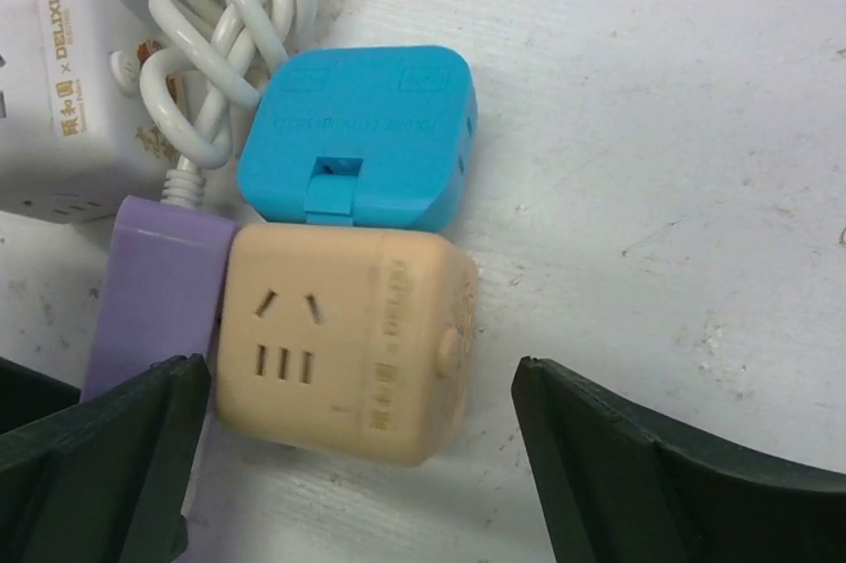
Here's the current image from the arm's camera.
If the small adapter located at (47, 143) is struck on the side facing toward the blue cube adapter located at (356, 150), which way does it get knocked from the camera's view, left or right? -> left
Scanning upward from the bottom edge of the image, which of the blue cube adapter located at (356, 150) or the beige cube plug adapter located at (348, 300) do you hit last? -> the blue cube adapter
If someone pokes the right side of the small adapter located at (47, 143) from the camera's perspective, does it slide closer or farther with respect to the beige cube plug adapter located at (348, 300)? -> farther
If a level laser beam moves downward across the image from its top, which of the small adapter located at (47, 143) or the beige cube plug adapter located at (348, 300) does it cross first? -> the small adapter
